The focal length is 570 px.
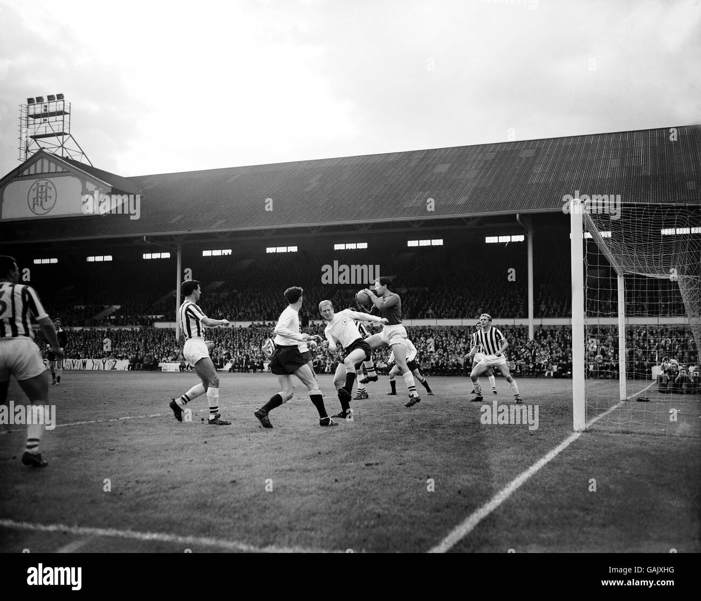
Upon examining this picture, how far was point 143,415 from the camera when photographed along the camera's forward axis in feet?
34.2

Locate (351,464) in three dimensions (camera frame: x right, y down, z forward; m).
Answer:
(0.01, 1.77, 6.11)

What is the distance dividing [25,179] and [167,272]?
10.2m

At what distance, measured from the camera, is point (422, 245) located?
109 ft

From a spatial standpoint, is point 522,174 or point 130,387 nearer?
point 130,387

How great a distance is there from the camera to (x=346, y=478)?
5.53 m

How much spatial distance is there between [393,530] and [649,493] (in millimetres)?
2592

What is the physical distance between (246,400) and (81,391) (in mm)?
5803

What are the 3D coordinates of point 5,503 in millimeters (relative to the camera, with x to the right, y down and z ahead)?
(-2909, 1708, 4777)

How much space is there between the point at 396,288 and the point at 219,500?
28297 mm

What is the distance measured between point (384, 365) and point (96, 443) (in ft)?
61.5

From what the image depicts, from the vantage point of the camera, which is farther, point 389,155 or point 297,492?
point 389,155

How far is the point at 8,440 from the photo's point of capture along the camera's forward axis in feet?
25.2

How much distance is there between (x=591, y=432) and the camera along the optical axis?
8.44 m

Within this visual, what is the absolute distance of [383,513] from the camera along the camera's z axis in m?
4.49

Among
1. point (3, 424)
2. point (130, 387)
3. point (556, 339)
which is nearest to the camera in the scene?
point (3, 424)

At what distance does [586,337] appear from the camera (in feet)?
72.8

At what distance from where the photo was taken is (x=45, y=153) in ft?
112

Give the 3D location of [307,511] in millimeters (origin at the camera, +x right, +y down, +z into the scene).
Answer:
(-350, 1697, 4562)

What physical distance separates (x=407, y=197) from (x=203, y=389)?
22790mm

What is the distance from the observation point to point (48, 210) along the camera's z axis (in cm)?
3459

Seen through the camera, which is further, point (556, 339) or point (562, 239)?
point (562, 239)

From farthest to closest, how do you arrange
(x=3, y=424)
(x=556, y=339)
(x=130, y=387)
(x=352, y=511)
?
(x=556, y=339)
(x=130, y=387)
(x=3, y=424)
(x=352, y=511)
